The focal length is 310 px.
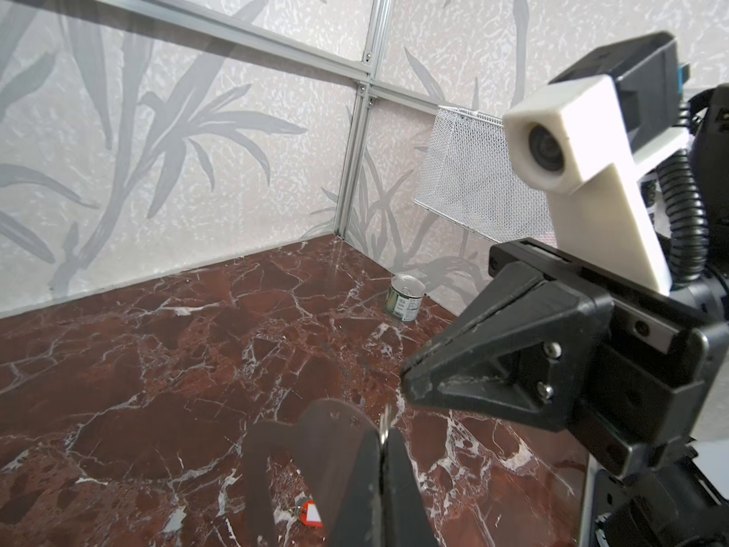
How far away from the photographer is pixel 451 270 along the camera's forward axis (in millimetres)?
760

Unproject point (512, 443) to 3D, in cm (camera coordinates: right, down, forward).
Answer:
(22.3, 23.8, 44.7)

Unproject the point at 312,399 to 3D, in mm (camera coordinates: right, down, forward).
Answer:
(-71, 166, 439)

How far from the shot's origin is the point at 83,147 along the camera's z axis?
0.459 m

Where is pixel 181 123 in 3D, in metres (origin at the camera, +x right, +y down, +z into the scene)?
(-0.303, -0.234, 0.533)

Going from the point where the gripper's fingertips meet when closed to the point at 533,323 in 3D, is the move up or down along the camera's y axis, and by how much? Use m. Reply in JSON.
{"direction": "up", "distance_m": 0.032}

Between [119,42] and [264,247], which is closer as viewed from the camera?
[119,42]

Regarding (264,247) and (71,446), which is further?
(264,247)

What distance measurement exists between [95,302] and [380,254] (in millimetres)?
607

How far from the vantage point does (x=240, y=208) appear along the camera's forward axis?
0.683m

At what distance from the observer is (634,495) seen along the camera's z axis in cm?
30.8

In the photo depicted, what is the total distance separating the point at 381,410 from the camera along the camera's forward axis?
448 millimetres

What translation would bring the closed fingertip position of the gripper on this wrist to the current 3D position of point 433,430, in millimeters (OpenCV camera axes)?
(95, 161, 343)

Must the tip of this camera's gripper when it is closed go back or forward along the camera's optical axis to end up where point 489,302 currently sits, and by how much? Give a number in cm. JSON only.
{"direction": "forward", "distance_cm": 4.5}

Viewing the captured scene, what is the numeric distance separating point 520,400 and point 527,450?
0.395m

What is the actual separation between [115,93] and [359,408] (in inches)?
21.38

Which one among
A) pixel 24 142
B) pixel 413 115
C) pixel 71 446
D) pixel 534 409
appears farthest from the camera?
pixel 413 115

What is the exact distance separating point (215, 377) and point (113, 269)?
0.289 metres

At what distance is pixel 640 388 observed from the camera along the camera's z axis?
0.112m

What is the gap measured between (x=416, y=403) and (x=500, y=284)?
0.066 metres

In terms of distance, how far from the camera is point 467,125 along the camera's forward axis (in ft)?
2.028

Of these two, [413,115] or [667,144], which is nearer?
[667,144]

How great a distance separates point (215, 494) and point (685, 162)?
0.434 m

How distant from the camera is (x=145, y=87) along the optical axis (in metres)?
0.478

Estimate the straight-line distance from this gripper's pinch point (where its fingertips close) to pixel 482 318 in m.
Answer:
0.071

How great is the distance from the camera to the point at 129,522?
0.979 feet

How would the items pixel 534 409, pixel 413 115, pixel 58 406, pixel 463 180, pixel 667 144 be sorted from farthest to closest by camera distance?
pixel 413 115, pixel 463 180, pixel 58 406, pixel 534 409, pixel 667 144
